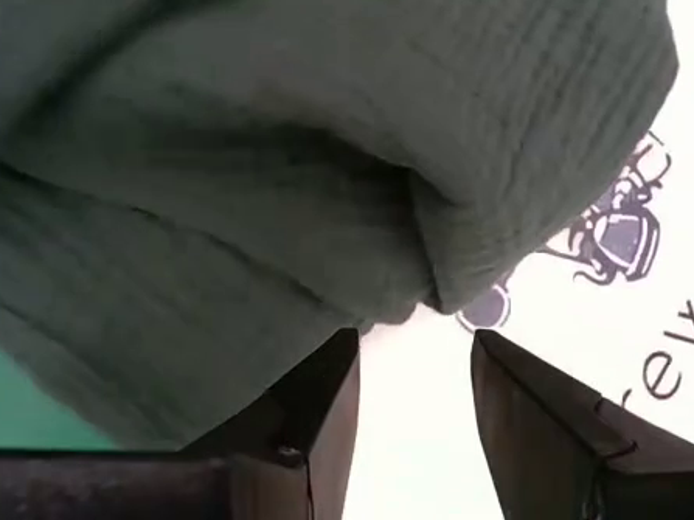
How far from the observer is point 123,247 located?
13.6cm

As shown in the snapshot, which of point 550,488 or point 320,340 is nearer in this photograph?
point 550,488

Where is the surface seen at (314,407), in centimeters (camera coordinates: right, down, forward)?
(-0.5, 2.0, 7.0)

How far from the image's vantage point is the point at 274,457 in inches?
2.23

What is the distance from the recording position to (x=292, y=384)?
0.251 ft

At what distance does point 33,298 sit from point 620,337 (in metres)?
0.197

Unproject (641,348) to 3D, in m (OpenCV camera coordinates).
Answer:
(0.115, 0.034, 0.192)

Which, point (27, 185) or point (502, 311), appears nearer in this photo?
point (27, 185)

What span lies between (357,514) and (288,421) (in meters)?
0.119

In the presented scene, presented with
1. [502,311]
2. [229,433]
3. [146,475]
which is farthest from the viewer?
[502,311]

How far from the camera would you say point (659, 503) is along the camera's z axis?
4.5 centimetres

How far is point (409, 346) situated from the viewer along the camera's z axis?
170mm

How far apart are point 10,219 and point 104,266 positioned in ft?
0.087

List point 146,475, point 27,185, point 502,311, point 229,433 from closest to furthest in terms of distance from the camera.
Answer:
1. point 146,475
2. point 229,433
3. point 27,185
4. point 502,311

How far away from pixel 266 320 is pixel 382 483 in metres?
0.072

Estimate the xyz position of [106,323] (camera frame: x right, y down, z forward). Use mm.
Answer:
(-65, 17, 137)

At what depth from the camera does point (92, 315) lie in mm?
136

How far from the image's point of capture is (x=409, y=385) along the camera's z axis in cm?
17.0

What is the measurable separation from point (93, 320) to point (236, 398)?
0.044 meters

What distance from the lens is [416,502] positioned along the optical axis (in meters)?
0.171

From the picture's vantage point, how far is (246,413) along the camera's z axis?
6.8 cm

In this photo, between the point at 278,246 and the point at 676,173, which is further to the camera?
the point at 676,173

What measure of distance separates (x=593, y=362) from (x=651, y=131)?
0.093 metres
